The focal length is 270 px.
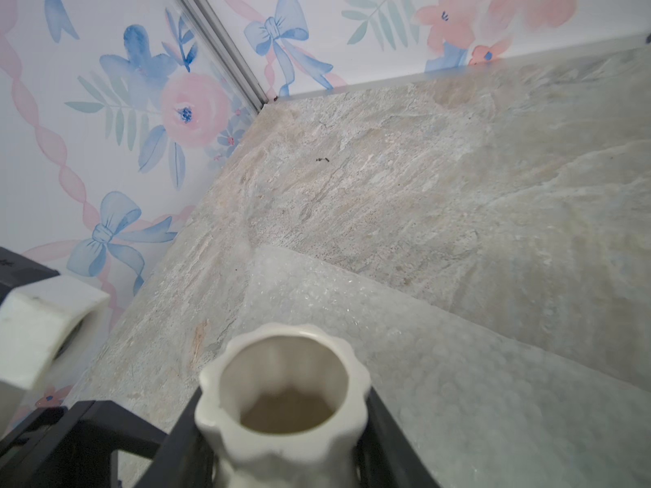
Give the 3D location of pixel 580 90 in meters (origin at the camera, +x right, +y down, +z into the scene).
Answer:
(0.224, -0.127, 0.263)

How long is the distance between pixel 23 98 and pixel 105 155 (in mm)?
110

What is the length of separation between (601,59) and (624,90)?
4.6 cm

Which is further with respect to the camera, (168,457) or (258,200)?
(258,200)

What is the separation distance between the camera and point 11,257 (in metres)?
0.092

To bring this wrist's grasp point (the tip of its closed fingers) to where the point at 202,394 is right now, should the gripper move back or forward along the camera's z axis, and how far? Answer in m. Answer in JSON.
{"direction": "back", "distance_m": 0.018}

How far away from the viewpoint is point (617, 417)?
0.159m

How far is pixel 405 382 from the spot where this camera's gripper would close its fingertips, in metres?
0.137

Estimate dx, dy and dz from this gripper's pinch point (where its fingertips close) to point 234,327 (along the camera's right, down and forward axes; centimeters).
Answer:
(-9.6, 3.7, 20.7)

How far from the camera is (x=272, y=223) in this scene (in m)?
0.360

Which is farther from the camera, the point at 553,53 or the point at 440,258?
the point at 553,53

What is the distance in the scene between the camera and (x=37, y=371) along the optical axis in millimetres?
82

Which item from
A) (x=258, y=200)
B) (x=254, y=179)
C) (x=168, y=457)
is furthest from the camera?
(x=254, y=179)

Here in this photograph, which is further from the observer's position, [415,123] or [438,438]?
[415,123]

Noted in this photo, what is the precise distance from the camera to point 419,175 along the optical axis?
29.4 cm

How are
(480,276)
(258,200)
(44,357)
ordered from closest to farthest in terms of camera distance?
(44,357) → (480,276) → (258,200)

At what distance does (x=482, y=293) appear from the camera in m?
0.215

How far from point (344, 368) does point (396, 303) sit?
0.157m

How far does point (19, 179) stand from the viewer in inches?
13.77

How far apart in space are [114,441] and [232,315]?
18.2cm

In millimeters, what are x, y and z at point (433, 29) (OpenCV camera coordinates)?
(128, -241, 342)

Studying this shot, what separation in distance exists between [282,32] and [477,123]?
33.7cm

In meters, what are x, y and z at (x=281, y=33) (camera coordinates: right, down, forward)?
(-0.074, -0.321, 0.443)

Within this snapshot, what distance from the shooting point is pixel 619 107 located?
0.241 metres

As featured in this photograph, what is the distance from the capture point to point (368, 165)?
13.17 inches

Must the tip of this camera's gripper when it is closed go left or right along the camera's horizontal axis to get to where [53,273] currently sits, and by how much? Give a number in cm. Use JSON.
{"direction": "left", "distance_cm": 10.1}

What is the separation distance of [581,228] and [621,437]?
4.71 inches
